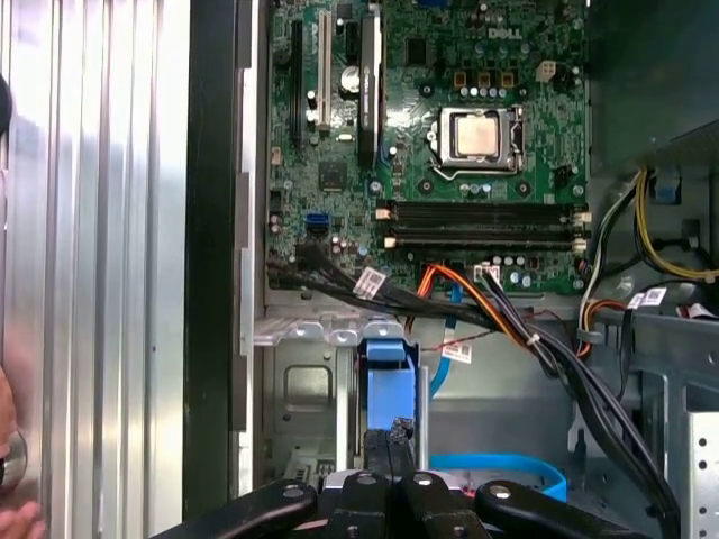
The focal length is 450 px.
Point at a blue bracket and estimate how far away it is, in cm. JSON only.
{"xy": [390, 367], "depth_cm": 20.1}
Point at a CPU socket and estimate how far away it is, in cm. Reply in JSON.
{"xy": [478, 139], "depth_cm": 33.5}
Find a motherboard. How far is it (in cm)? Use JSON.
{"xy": [428, 118], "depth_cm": 33.9}
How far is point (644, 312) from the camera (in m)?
0.275
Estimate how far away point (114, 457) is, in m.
0.351
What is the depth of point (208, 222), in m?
0.179
